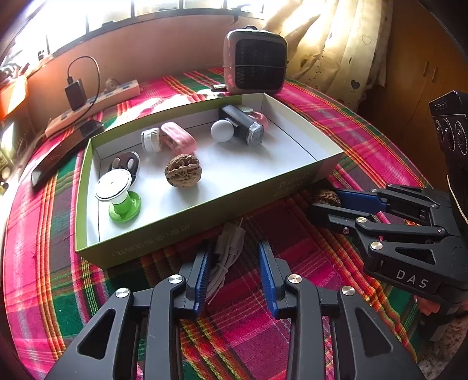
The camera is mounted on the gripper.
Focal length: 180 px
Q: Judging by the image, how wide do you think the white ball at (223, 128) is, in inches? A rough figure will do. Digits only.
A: 1
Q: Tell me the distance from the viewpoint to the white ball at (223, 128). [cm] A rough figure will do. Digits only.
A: 19
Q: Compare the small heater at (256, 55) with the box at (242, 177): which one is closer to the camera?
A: box
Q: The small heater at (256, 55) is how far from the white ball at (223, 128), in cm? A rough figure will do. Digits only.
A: 18
